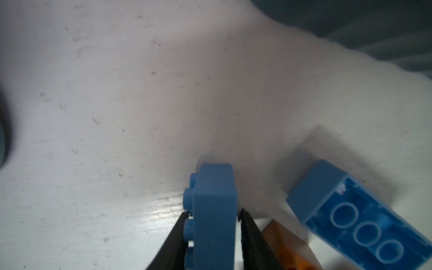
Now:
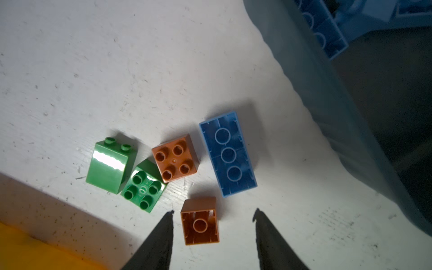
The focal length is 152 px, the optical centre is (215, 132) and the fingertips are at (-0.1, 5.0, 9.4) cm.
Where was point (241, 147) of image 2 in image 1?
[382, 211]
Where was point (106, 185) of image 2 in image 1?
out of view
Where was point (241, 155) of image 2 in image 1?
[388, 222]
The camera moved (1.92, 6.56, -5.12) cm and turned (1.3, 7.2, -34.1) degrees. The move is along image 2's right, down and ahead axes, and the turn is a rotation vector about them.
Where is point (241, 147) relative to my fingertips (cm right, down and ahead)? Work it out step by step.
Match in image 1: (382, 211)
Lens distortion: small
With the camera's turn undone = (382, 211) rotated by (-1.3, -7.2, 34.1) degrees = (283, 277)
Disparity in y = 277 - 147 = 130 px
Pixels from centre = 277 - 132 = 145 px
Depth = (focal length * move down - pixels from centre * move ahead) / disparity = (152 * 6.56 - 145 * (-5.12)) / 130 = (997.12 - (-742.4)) / 130 = 1739.52 / 130 = 13.4 cm
Right of the camera = (x - centre x) * depth / focal length = (241 - 215) * 13.4 / 152 = 2.3 cm
Down from the camera = (y - centre y) * depth / focal length = (147 - 132) * 13.4 / 152 = 1.3 cm
From the fingertips = (right, down, depth) - fingertips = (2.3, 1.3, 13.4) - (-0.1, 5.0, 9.4) = (2.4, -3.7, 4.0) cm
Would closing now pinch that exact spot? no
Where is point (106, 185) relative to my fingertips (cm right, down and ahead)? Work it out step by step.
Match in image 1: out of view, so can't triangulate
Depth by eye ~ 14.0 cm
Right of the camera ~ -10.1 cm
Down from the camera ~ 4.6 cm
From the fingertips = (right, down, depth) - fingertips = (-10.1, 4.6, 14.0) - (-0.1, 5.0, 9.4) = (-10.0, -0.4, 4.6) cm
Would closing now pinch that exact spot? no
